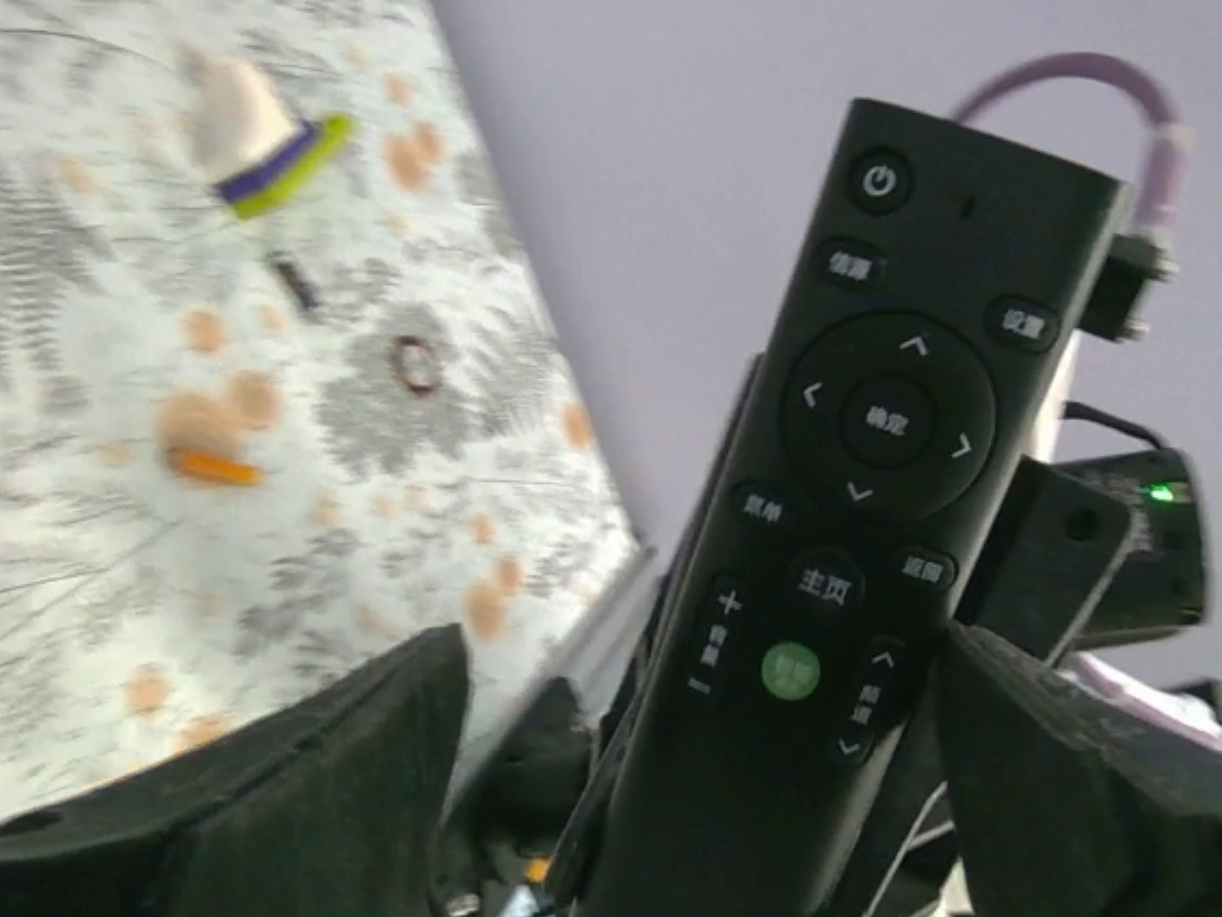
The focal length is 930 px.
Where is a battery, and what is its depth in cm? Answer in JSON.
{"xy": [206, 461], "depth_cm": 42.5}
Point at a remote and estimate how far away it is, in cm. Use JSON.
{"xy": [855, 563], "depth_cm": 13.5}
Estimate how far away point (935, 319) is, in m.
0.128
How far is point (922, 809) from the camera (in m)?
0.168
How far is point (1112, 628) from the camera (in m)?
0.282
